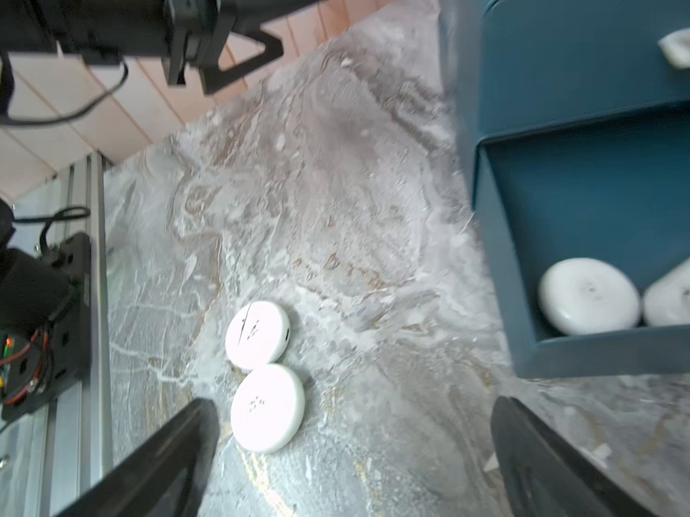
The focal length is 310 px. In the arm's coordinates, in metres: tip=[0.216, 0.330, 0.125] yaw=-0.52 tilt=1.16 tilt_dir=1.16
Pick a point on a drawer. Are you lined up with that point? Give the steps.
Drawer: at (635, 192)
Where the gripper would land if lowered straight down: (406, 457)
Offset right in the image ≈ 0.187 m
Offset up in the image ≈ 0.150 m
Image right, in the arm's axes = (cos(yaw), sin(yaw)) = (cos(-0.52), sin(-0.52)) = (0.868, -0.497)
Image up, in the arm's axes = (-sin(yaw), cos(yaw)) = (0.497, 0.868)
Move = offset right × image right + offset up × image up = 0.187 × (0.868, -0.497) + 0.150 × (0.497, 0.868) = (0.237, 0.037) m
Target = tip + move = (0.216, 0.330) + (0.237, 0.037) = (0.453, 0.367) m
Length of the move = √(0.237² + 0.037²) = 0.240 m
Lined up (within 0.02 m)? 0.240 ≥ 0.02, so no
